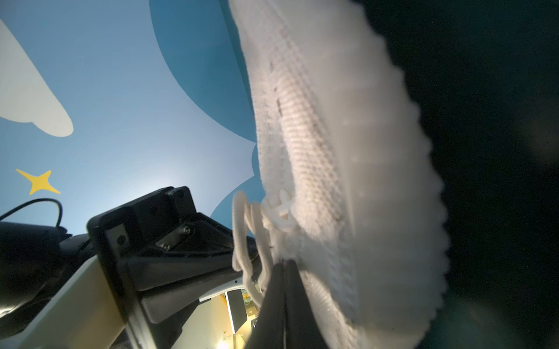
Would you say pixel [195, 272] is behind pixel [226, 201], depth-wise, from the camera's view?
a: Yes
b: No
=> b: No
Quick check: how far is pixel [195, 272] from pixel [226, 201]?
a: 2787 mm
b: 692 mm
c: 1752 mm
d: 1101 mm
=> b: 692 mm
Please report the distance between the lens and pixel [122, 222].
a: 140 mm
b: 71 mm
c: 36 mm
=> a: 140 mm
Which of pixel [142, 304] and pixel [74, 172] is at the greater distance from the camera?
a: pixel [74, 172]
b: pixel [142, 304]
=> a: pixel [74, 172]
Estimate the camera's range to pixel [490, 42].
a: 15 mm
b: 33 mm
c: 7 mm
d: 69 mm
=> b: 33 mm
